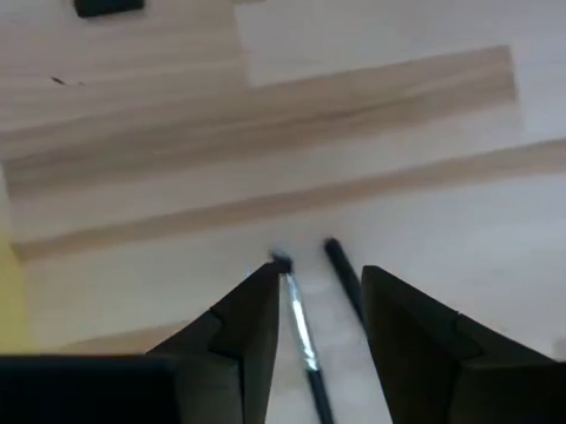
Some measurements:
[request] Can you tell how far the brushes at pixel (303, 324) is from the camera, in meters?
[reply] 0.161
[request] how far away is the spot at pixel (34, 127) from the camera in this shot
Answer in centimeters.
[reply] 15.2
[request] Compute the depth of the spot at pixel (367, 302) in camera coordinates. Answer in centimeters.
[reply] 9.7
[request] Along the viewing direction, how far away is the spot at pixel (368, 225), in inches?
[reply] 6.4
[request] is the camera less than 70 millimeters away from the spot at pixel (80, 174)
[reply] Nope.
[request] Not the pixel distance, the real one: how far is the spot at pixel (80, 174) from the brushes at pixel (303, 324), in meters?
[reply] 0.110
